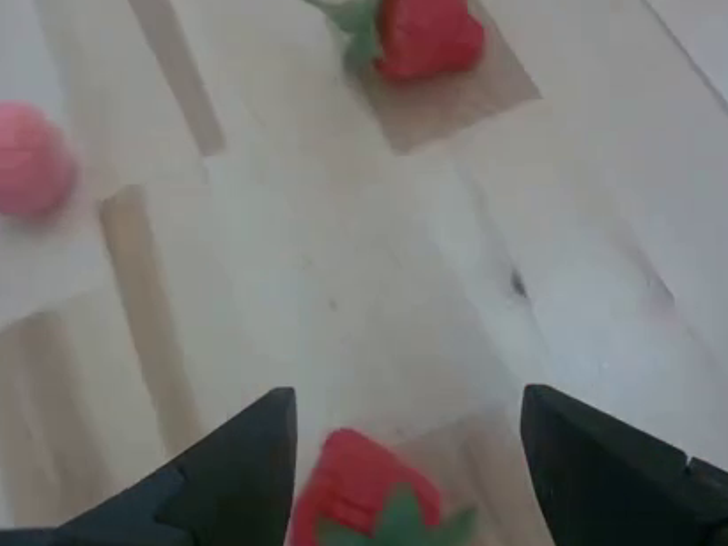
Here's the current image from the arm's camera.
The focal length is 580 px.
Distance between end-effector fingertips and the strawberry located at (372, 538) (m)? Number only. 0.026
